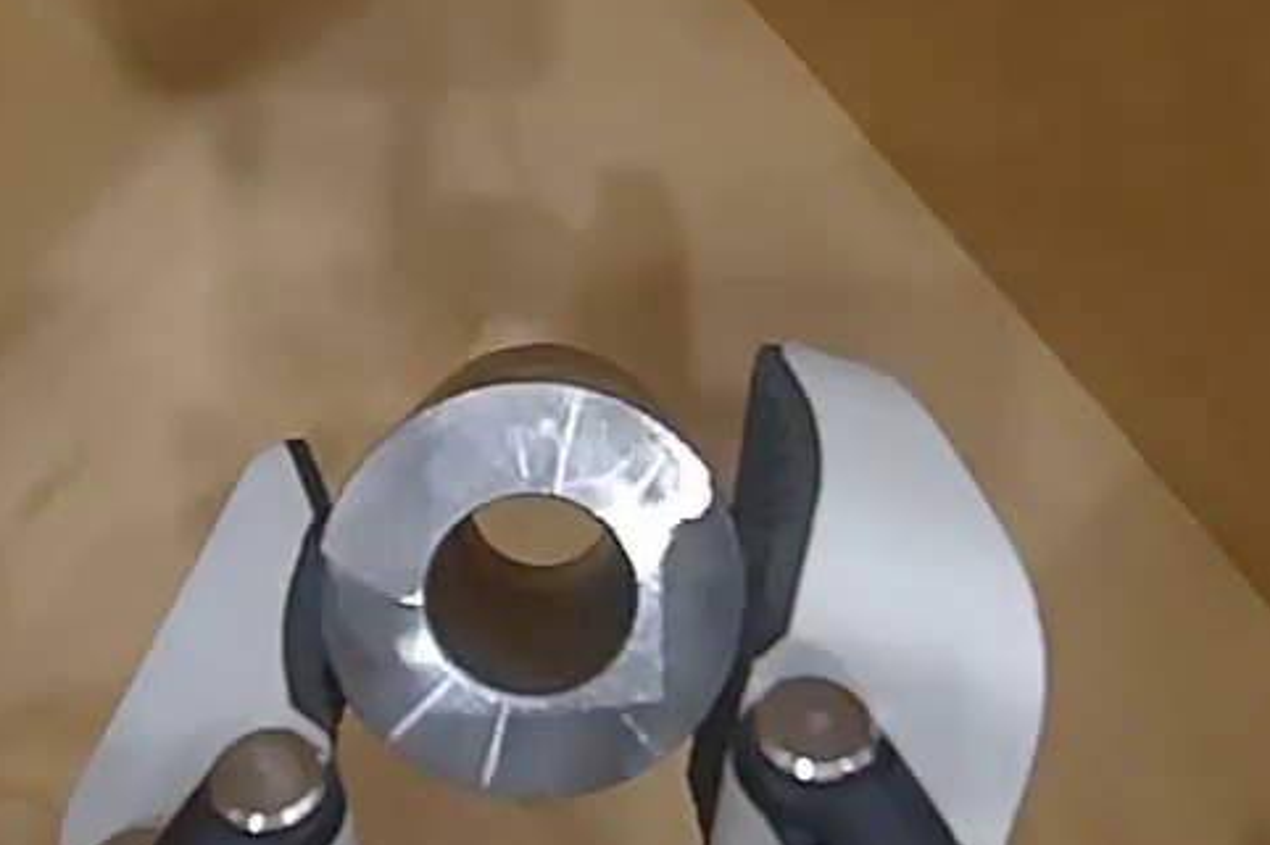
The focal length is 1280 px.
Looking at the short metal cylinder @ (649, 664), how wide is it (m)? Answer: 0.036
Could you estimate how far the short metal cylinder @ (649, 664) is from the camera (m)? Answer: 0.110
